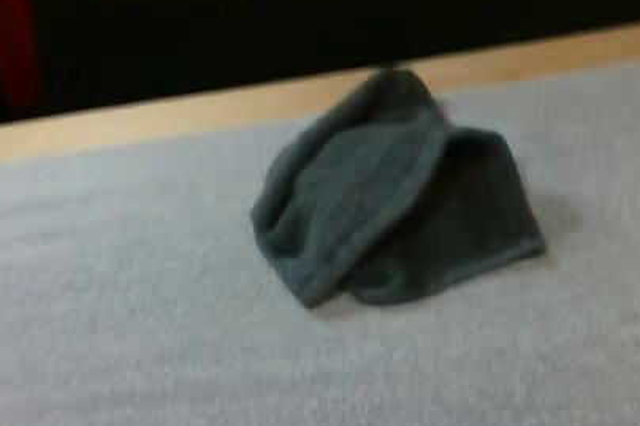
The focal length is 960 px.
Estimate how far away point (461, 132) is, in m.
0.617
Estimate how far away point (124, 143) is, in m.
0.737
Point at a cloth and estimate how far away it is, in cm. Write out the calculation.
Pixel: (392, 205)
Endpoints: (257, 238), (505, 146)
Size in the image = √((505 − 257)² + (238 − 146)²) = 265 px
Physical size ≈ 17.2 cm
Depth = focal length × physical size / size in the image = 960 × 17.2 / 265 = 62.3 cm
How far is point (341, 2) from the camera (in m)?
1.122
